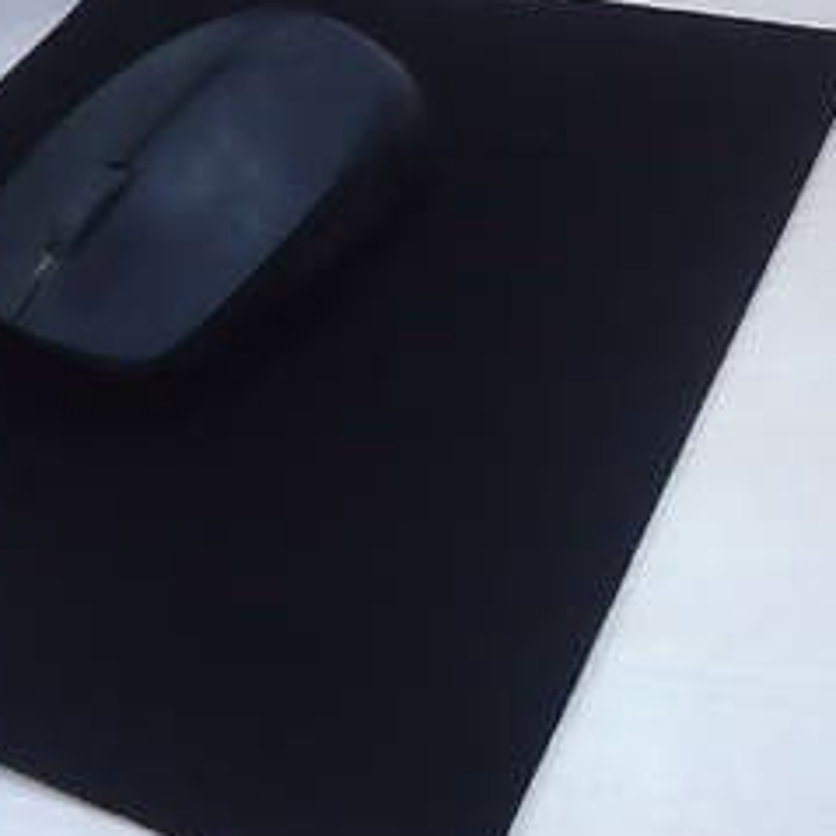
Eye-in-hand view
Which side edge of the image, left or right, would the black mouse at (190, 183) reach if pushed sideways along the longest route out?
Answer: right
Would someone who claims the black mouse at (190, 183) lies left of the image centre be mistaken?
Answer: no
